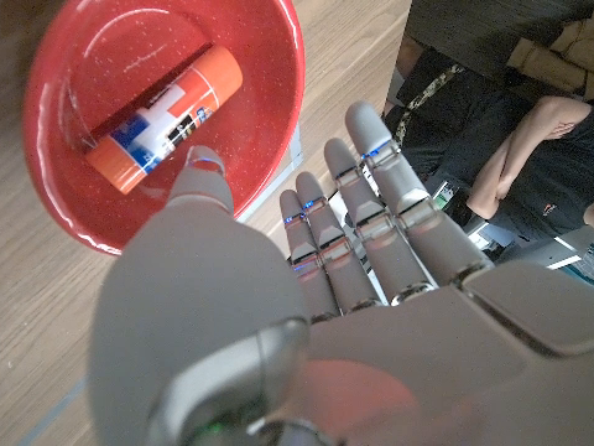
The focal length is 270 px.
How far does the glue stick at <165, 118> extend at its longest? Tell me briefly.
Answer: close to 104 millimeters
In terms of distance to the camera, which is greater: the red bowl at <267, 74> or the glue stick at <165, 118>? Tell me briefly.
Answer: The red bowl, by depth.
